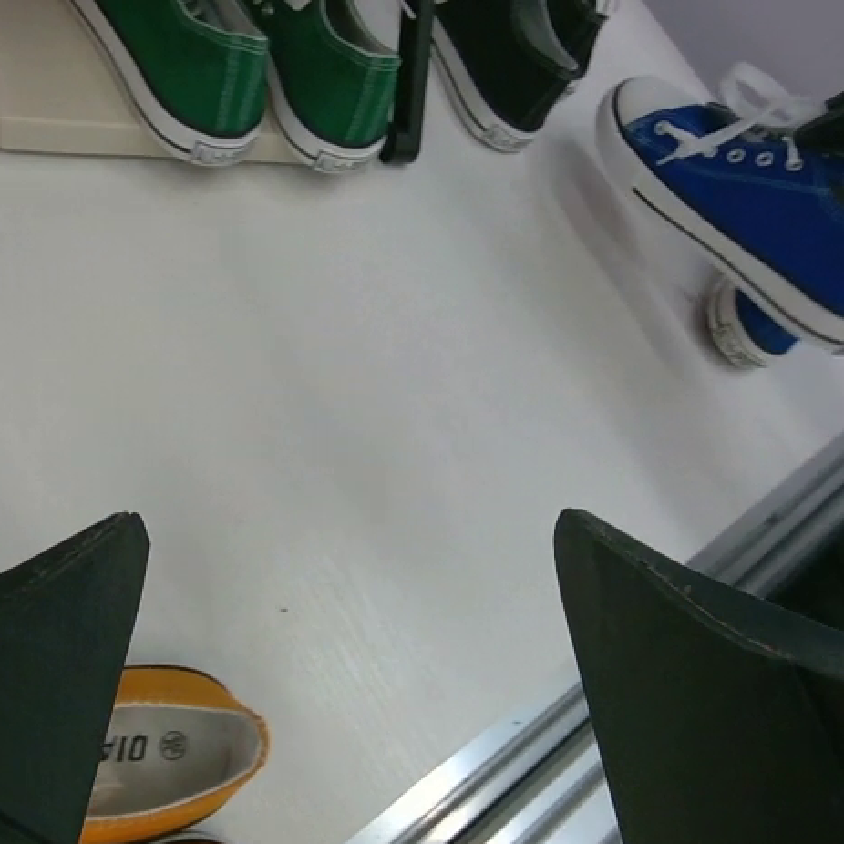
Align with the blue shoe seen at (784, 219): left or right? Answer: right
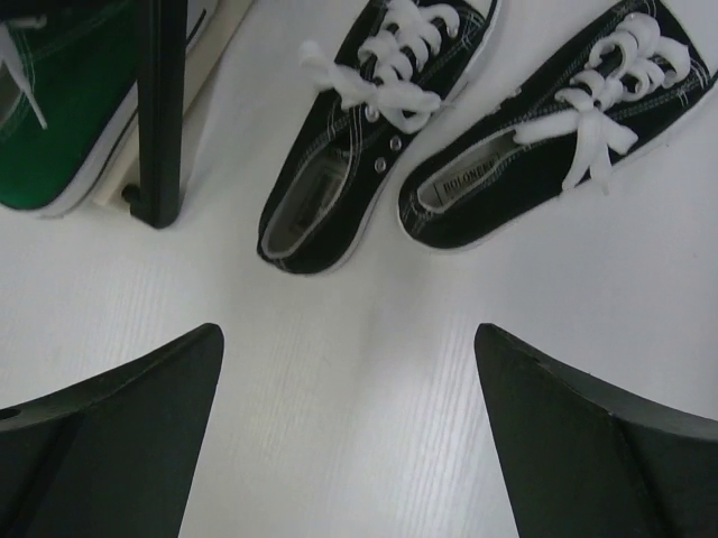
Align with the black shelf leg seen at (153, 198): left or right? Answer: left
